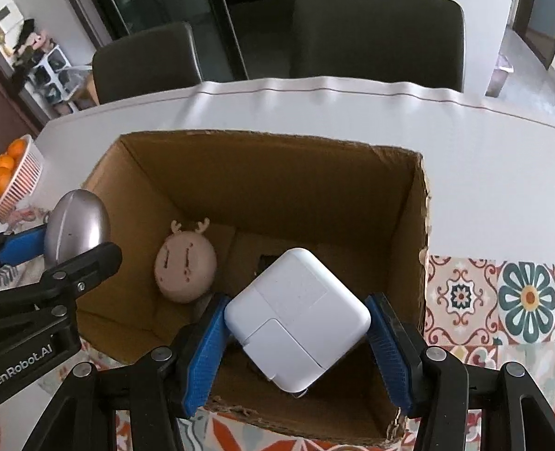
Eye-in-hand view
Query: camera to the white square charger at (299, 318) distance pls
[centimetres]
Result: roughly 10.0 centimetres
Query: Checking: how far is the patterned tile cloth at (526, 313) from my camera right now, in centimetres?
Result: roughly 20.9 centimetres
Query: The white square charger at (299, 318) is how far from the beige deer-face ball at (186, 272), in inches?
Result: roughly 7.4 inches
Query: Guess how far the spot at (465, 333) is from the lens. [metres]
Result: roughly 0.221 metres
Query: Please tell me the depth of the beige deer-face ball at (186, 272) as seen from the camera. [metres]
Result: roughly 0.261 metres
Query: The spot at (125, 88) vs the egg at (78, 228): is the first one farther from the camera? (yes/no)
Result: yes
